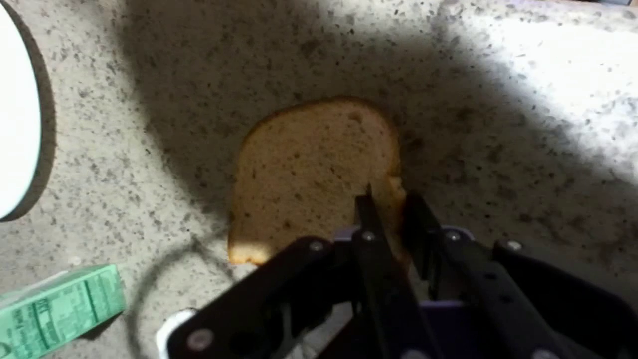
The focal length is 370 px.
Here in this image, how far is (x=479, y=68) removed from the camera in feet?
0.617

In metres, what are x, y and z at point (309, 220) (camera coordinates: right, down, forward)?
(-0.006, 0.019, 0.173)

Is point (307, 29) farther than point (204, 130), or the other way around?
point (204, 130)

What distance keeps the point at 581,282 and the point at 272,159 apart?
0.130 meters

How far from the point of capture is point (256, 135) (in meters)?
0.184

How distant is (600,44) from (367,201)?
129 mm

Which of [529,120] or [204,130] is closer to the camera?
[529,120]

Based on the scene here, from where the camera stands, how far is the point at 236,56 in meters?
0.243

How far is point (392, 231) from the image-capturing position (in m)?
0.155

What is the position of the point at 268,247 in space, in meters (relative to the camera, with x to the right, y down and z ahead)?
(-0.026, 0.033, 0.180)

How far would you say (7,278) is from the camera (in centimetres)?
38.8

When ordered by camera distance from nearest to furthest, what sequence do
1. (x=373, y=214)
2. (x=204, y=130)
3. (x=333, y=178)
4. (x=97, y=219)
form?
(x=373, y=214) < (x=333, y=178) < (x=204, y=130) < (x=97, y=219)

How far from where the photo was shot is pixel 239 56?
0.795 ft

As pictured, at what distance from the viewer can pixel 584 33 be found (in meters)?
0.169

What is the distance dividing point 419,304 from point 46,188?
378mm

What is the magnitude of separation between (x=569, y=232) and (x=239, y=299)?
0.169 meters

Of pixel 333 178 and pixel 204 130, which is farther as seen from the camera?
pixel 204 130

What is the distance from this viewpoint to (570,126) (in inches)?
6.94

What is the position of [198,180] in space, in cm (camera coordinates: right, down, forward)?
(-9.1, 0.0, 27.0)

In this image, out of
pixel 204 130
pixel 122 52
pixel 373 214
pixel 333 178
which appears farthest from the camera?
pixel 122 52

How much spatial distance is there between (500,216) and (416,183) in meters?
0.046

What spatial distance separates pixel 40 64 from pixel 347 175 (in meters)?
0.315

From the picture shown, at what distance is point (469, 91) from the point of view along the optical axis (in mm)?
191
